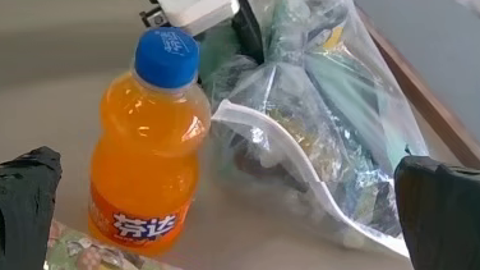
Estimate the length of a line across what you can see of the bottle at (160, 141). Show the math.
Physical span ≈ 4.8 cm
Edge pixels: (103, 129), (196, 149)
Apparent span = √((196 − 103)² + (149 − 129)²) = 95 px
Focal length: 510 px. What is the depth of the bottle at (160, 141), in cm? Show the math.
Distance = focal length × physical span ÷ apparent span = 510 × 4.8 ÷ 95 = 25.8 cm
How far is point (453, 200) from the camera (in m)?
0.08
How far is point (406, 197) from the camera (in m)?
0.10
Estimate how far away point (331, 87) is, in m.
0.35
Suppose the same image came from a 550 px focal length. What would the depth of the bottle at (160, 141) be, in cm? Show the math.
Distance = focal length × physical span ÷ apparent span = 550 × 4.8 ÷ 95 = 27.8 cm
